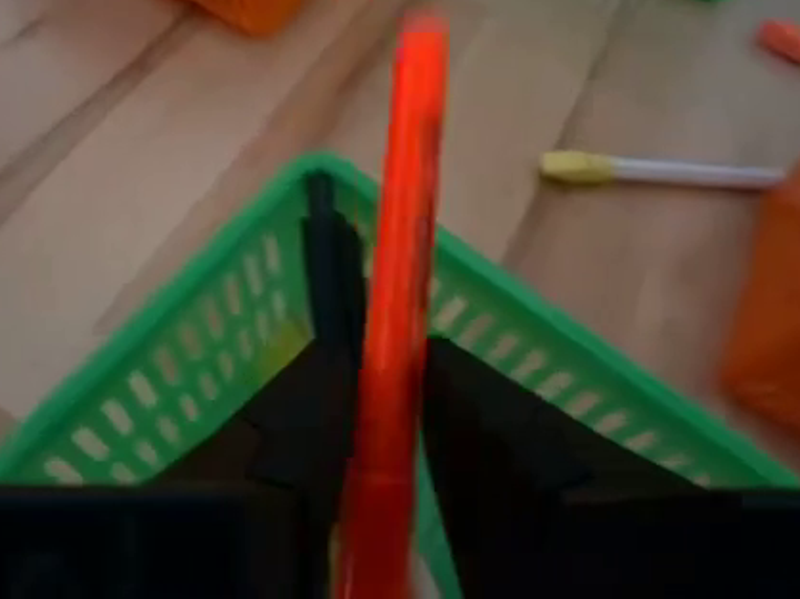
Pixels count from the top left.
wrist image vertical delta from the tool axis to the orange crayon at (x=389, y=274)	2.2 centimeters up
distance, fingertips to the green bin at (x=194, y=360)	5.3 centimeters
